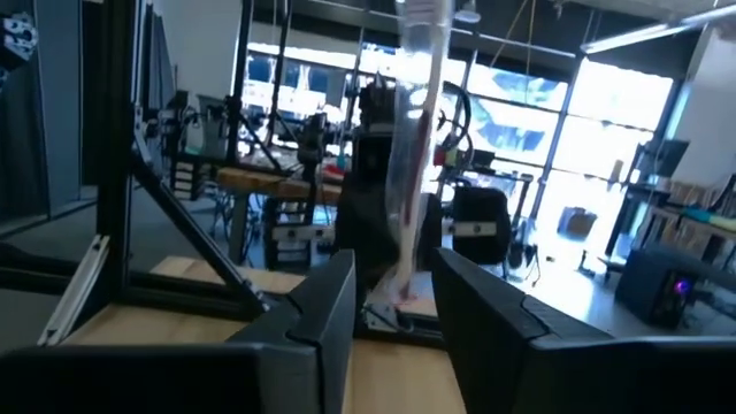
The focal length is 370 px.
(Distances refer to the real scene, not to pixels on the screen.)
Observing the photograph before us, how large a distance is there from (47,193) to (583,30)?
4984mm

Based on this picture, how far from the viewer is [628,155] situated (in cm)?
370.2

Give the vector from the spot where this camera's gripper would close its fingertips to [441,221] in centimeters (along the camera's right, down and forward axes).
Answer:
(4.4, -0.6, 16.2)

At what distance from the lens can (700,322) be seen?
110.78 inches

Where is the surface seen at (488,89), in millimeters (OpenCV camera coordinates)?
(1317, -1234, 4028)

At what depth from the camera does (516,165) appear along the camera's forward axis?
4146 mm

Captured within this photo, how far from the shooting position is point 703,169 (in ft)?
11.185

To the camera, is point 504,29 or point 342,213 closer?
point 342,213

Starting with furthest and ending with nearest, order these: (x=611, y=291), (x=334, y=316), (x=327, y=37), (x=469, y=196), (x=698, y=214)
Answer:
(x=327, y=37) → (x=611, y=291) → (x=698, y=214) → (x=469, y=196) → (x=334, y=316)

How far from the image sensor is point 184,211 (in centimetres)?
53.9

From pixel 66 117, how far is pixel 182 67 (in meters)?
1.118

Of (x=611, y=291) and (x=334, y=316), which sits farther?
(x=611, y=291)

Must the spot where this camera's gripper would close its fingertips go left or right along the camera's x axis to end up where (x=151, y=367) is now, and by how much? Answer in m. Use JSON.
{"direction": "left", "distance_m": 0.030}

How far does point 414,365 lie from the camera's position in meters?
0.552

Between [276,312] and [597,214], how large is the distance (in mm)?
4503

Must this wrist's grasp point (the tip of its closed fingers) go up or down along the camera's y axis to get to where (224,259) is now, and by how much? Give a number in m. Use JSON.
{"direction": "down", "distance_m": 0.065}

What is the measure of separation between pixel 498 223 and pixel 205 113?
82.26 inches

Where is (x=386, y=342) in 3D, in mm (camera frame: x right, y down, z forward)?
(33, 220, 595)

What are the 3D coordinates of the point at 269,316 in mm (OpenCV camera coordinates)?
(-17, 20, 66)

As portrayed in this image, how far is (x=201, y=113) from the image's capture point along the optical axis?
78.71 inches

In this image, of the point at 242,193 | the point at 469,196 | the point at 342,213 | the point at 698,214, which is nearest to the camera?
the point at 342,213

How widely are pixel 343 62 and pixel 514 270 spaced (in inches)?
98.26

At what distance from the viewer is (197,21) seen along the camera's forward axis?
3.413 metres

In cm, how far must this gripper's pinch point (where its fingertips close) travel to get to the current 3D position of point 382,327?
52.3

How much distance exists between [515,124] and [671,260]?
6.386 feet

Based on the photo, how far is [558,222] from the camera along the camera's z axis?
4.078 meters

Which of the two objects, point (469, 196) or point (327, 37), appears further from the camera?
point (327, 37)
